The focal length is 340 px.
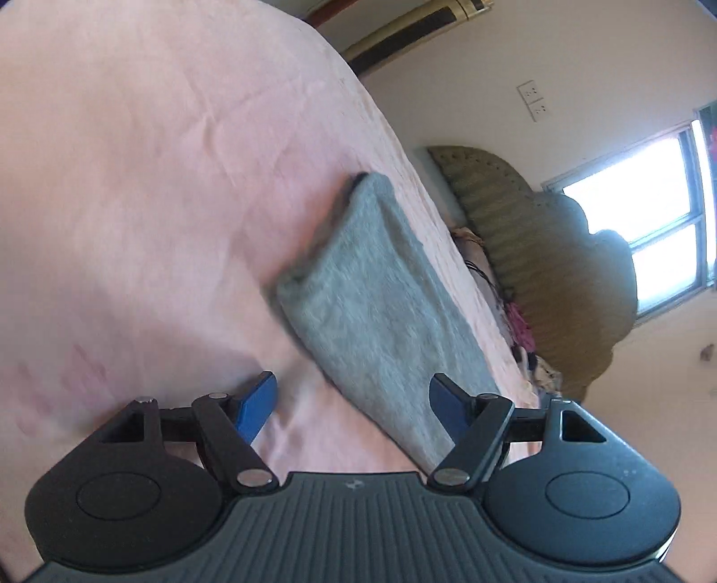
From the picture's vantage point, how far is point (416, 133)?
1.253 metres

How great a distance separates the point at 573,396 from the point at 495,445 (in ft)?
7.831

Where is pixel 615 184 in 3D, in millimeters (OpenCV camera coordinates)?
(1277, -553, 1184)

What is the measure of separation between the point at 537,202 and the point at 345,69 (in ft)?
3.675

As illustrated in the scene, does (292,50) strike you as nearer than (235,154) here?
No

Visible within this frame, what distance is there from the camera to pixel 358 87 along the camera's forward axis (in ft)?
1.786

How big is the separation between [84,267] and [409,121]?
1387 mm

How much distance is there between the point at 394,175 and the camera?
488 mm

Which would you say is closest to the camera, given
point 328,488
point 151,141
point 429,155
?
point 328,488

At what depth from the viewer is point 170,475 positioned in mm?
55

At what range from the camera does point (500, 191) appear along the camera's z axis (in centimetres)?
129.0

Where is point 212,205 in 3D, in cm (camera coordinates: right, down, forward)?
(-6.9, -4.6, 15.1)

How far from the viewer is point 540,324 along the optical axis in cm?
161.0

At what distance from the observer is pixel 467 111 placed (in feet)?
3.780

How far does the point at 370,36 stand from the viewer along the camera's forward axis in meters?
0.892

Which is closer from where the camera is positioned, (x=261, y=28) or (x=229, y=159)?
(x=229, y=159)

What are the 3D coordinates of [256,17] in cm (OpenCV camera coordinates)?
(-11.3, -33.4, 28.1)

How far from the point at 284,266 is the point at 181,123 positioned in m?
0.102

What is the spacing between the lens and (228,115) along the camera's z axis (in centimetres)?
18.5

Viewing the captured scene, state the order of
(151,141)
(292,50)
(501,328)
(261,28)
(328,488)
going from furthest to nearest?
(501,328) → (292,50) → (261,28) → (151,141) → (328,488)

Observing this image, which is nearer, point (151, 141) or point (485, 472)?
point (485, 472)

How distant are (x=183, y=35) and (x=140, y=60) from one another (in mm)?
67

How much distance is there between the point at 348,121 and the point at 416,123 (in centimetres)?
99.5
